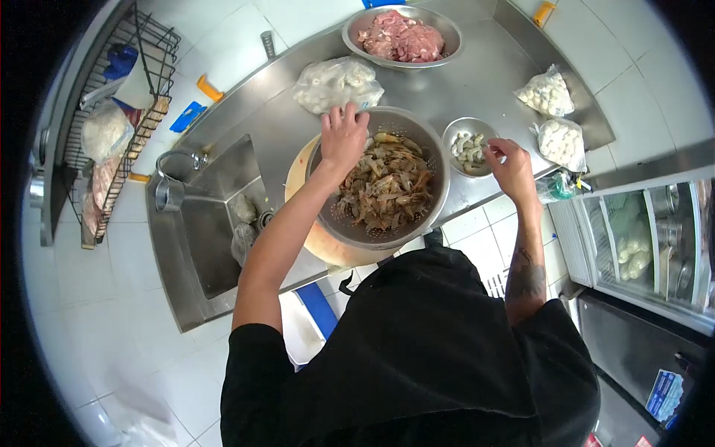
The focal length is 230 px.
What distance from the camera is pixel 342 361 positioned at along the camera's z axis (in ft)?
0.824

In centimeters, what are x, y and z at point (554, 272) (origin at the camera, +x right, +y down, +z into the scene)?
(130.6, 31.4, 129.0)

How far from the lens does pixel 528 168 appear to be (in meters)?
0.314

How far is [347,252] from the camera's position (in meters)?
0.550

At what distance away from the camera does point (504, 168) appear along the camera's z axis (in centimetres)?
33.3

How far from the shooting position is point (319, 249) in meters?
0.558

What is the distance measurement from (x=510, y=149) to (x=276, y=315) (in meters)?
0.440

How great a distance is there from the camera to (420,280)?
0.361 meters

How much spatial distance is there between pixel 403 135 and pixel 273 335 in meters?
0.452

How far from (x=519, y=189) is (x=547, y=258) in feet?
4.667

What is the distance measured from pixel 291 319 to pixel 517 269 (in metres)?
1.827

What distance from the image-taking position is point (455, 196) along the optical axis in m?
0.631

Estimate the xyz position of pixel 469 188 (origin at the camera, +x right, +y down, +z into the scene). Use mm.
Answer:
(275, -119, 628)

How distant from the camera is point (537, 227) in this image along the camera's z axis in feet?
1.046

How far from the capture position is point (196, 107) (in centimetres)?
54.1

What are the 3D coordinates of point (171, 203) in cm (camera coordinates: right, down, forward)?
(-90.9, -11.6, 71.9)
